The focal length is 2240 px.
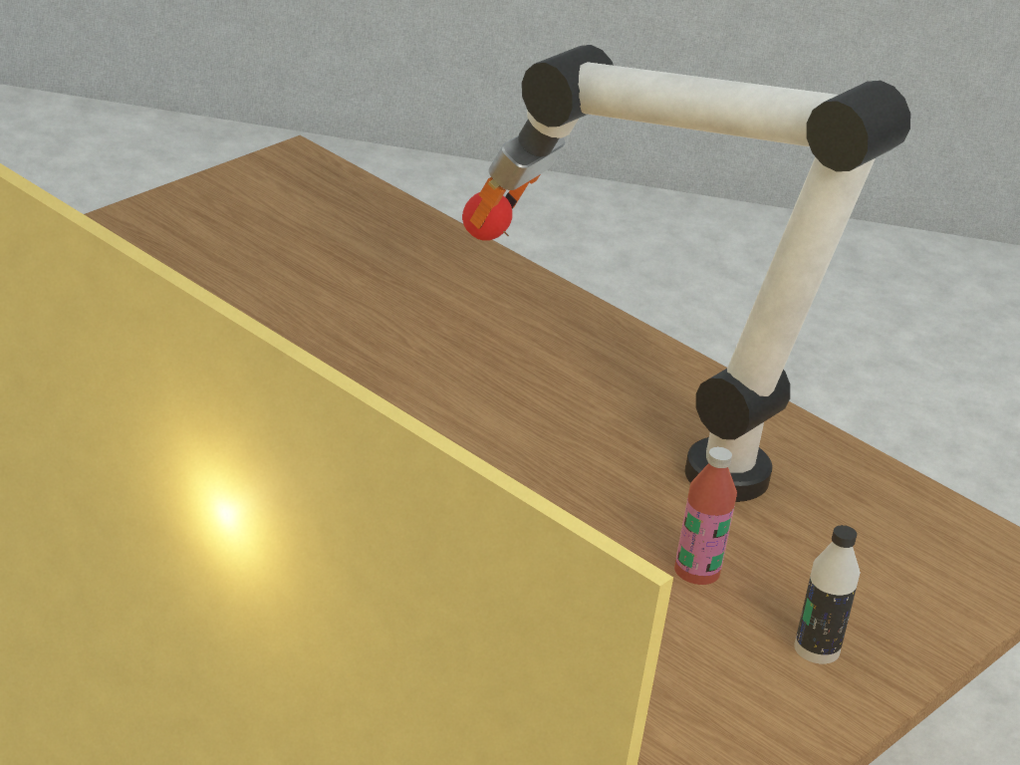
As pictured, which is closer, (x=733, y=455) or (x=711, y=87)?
(x=711, y=87)

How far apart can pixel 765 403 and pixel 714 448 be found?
0.202 m

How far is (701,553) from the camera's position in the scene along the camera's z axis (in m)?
2.963

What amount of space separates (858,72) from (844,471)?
80.47 inches

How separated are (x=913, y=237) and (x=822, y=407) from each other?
2.748 ft

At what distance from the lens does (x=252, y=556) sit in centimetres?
250.4

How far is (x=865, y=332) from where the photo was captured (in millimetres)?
4855

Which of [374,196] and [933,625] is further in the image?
[374,196]

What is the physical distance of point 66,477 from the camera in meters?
2.713

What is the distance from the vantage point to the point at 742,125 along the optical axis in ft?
9.573

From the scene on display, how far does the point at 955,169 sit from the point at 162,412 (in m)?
3.073

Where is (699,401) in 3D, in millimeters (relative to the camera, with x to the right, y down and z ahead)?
(265, 27, 3121)

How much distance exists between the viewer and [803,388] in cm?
463.1

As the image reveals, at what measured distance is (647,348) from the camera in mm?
3484

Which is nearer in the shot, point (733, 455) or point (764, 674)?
point (764, 674)

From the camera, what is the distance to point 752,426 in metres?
3.095

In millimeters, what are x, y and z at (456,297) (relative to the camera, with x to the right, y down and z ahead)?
(-85, -135, 3548)
